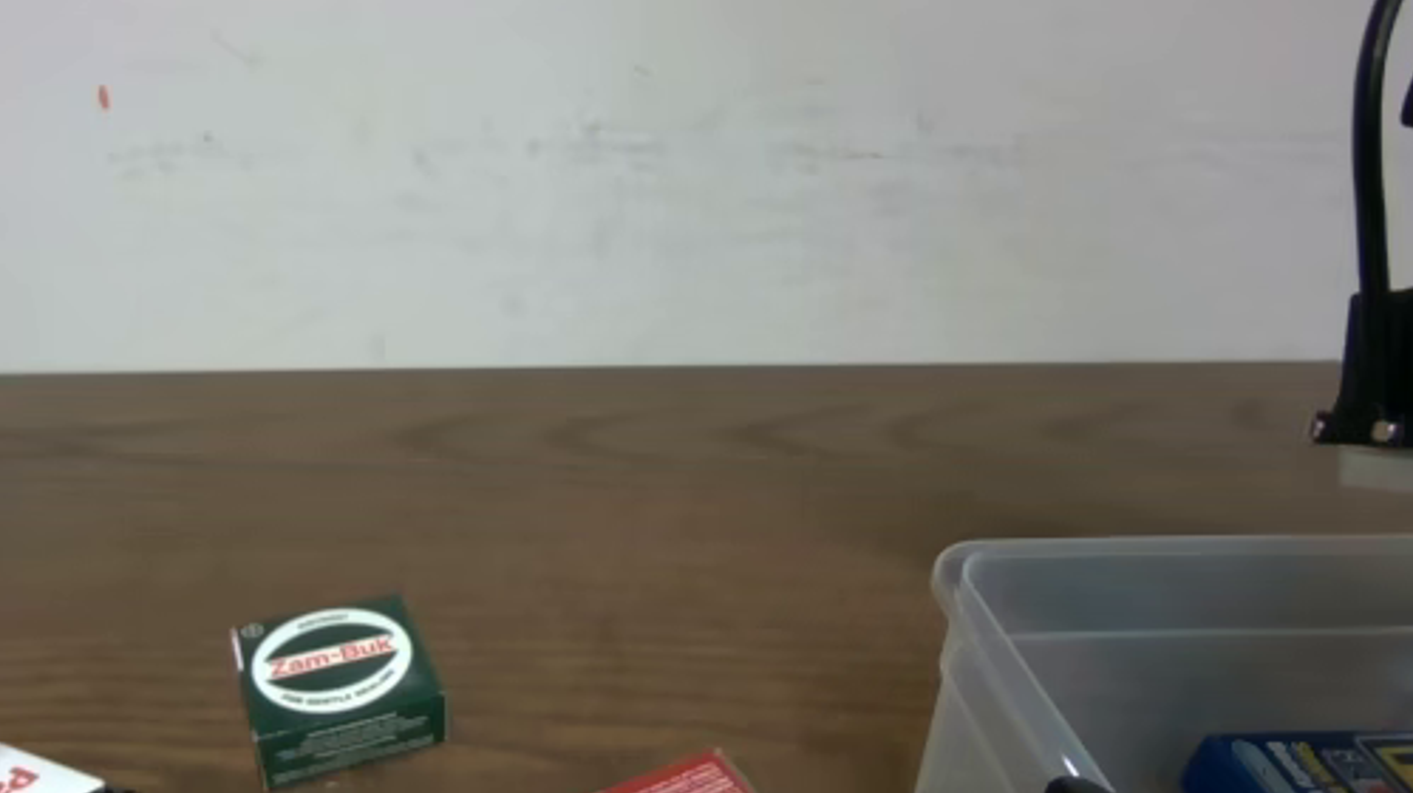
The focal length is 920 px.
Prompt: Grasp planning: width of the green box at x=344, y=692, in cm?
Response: ~6.3 centimeters

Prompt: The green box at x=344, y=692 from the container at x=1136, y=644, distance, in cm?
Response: ~25.9 centimeters

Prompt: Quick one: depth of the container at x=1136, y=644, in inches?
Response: ~11.4 inches

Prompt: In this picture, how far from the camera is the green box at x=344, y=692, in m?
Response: ~0.313 meters

